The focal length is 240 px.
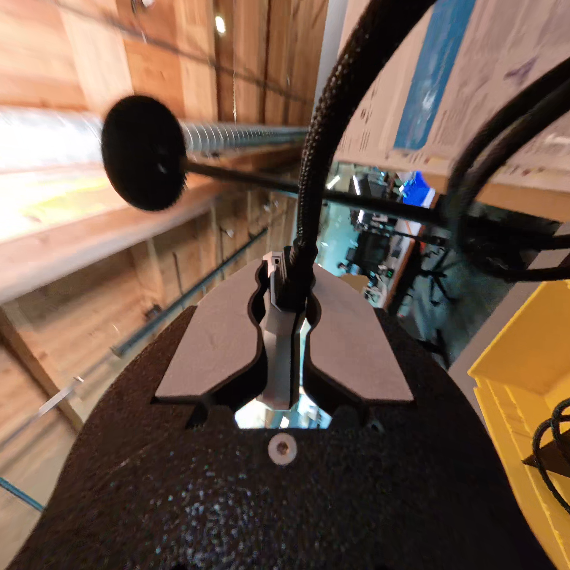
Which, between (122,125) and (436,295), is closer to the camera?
(122,125)

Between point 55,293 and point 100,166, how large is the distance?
1.229 meters

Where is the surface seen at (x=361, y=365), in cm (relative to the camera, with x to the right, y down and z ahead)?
(2.3, 2.4, 7.1)

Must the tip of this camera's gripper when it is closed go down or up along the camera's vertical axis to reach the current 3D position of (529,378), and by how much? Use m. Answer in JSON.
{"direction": "down", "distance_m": 0.160}

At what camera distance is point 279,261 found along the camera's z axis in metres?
0.128

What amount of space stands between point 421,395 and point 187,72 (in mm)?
3820

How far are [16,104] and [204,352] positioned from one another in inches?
104.72

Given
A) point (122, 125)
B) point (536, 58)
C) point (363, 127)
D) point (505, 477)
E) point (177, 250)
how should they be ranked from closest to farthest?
point (505, 477) → point (536, 58) → point (363, 127) → point (122, 125) → point (177, 250)

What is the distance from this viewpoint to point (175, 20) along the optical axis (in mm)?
2518

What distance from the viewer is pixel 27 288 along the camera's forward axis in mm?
1136

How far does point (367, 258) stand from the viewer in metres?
3.075

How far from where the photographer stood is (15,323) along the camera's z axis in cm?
170.7

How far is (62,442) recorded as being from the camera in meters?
2.555

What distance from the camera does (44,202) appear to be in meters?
1.464

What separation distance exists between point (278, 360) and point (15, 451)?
3483mm

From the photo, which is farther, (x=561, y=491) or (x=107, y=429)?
(x=561, y=491)

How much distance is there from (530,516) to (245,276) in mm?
420

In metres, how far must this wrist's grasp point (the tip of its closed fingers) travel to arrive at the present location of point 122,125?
0.972

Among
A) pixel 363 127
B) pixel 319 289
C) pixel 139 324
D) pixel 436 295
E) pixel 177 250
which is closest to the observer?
pixel 319 289

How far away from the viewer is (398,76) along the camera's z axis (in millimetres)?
368

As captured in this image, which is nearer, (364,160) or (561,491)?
(561,491)

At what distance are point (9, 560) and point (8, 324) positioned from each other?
260.6cm

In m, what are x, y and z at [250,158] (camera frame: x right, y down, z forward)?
(-0.547, -1.997, 3.780)

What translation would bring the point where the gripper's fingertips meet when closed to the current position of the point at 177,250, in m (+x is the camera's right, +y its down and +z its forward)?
(-1.581, -0.493, 3.371)

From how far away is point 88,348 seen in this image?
2557 millimetres

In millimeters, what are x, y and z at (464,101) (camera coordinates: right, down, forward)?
(239, -245, 319)

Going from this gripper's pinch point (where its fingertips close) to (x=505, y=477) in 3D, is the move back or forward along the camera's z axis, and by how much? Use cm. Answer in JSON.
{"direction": "back", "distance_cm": 9.4}
